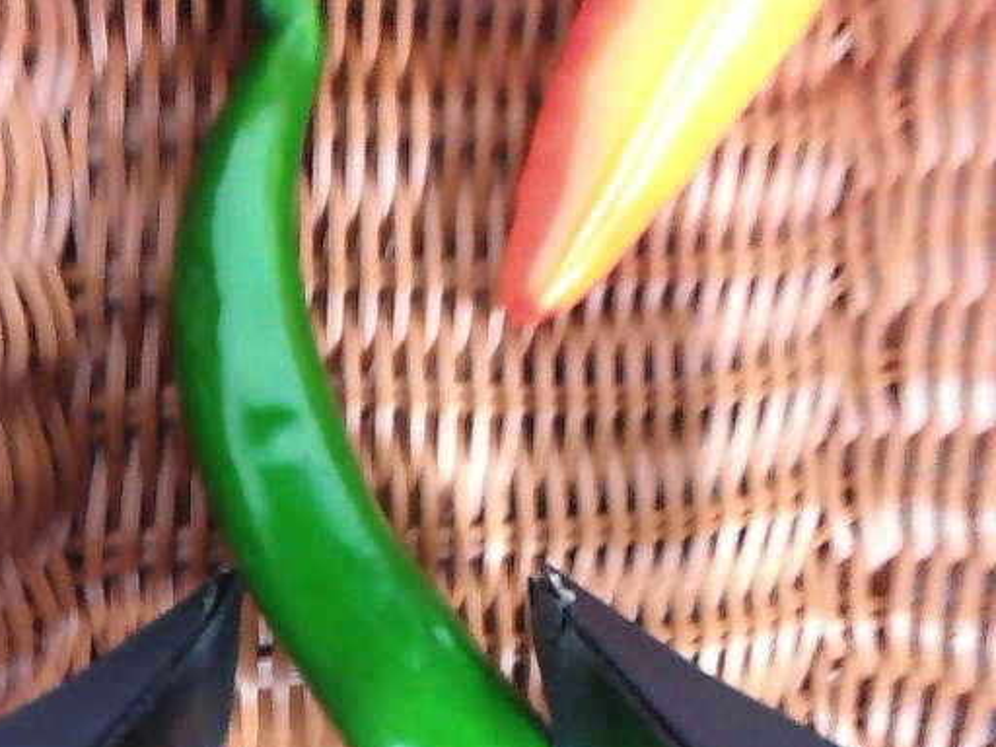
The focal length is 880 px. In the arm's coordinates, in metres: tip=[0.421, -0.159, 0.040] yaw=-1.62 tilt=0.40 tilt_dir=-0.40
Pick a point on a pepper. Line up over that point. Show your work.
Pepper: pixel (318, 516)
Where the gripper would land: (387, 597)
Error right in the picture ≈ -0.012 m
Error up in the picture ≈ 0.013 m
Picture right, in the arm's axes = (cos(yaw), sin(yaw)) = (cos(-1.62), sin(-1.62)) = (-0.049, -0.999)
Picture up, in the arm's axes = (-sin(yaw), cos(yaw)) = (0.999, -0.049)
Move = error right · picture right + error up · picture up = -0.012 · (-0.049, -0.999) + 0.013 · (0.999, -0.049) = (0.014, 0.011) m
Goal = tip + move = (0.421, -0.159) + (0.014, 0.011) = (0.435, -0.148) m
Distance to move = √(0.014² + 0.011²) = 0.018 m
Lined up before moving (within 0.02 m)? 0.018 < 0.02, so yes
